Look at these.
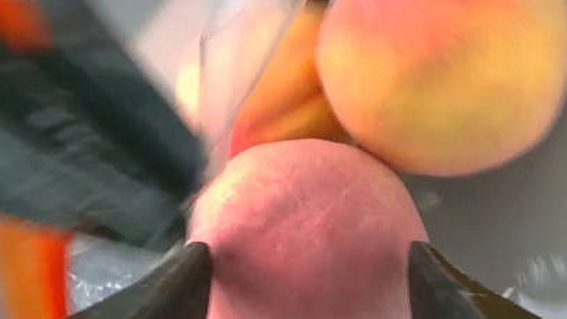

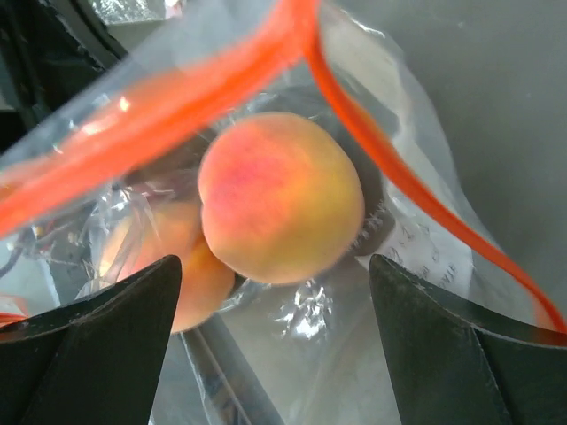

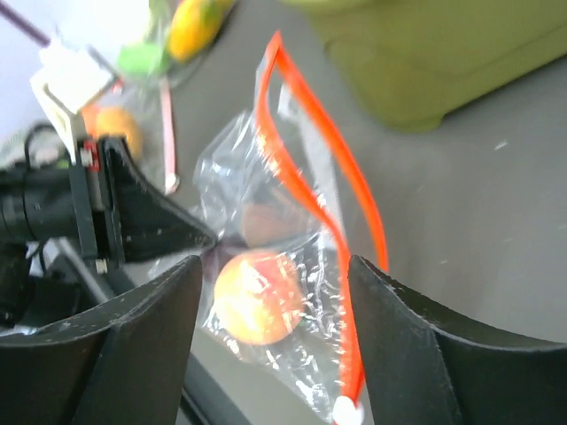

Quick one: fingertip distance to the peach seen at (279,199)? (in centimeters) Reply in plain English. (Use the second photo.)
Distance is 2.8 cm.
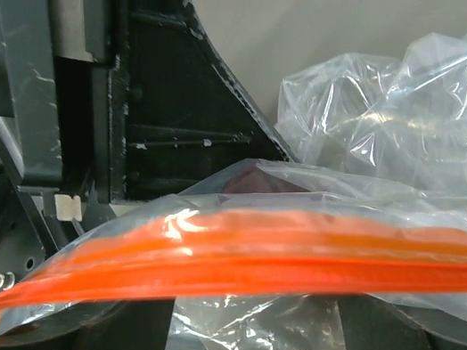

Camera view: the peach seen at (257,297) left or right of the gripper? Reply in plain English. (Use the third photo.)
My answer: left.
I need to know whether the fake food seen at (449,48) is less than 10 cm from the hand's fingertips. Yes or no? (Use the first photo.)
yes
